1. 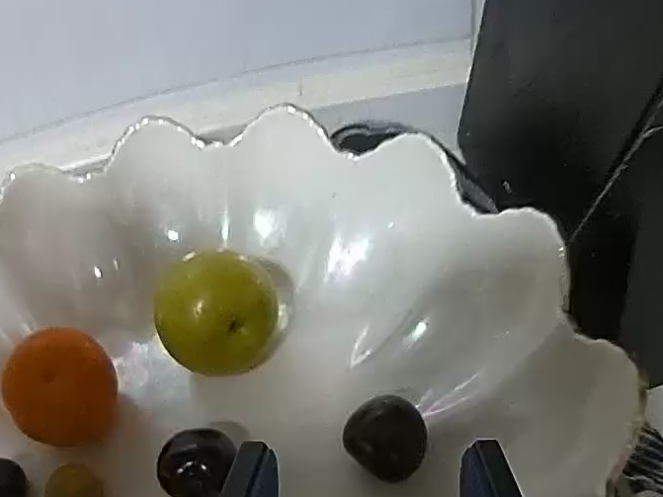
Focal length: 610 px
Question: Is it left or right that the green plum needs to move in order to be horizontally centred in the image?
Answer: right

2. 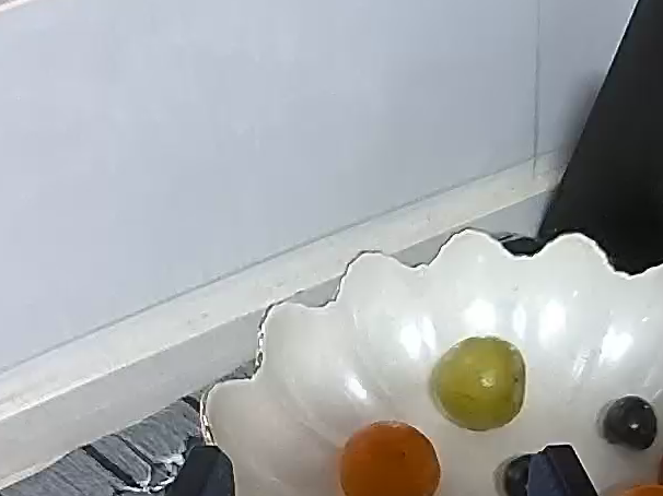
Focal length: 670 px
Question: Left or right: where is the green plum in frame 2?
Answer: right

